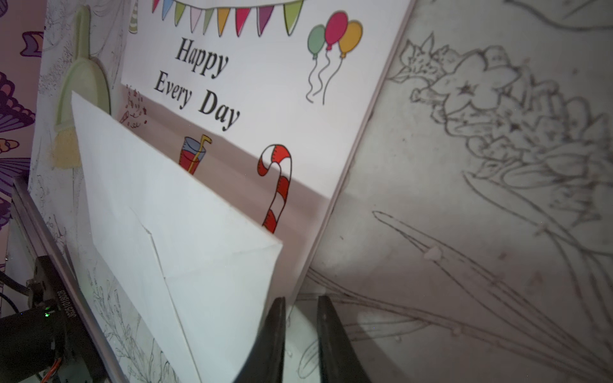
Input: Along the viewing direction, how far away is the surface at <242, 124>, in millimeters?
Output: 119 mm.
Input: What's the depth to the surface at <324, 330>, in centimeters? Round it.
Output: 8 cm.
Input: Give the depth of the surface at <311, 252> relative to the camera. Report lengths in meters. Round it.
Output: 0.10 m.
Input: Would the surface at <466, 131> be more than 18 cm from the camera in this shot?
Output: No.
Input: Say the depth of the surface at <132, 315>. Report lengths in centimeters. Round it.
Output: 18 cm.
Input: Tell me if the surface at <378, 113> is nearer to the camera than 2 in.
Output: No.
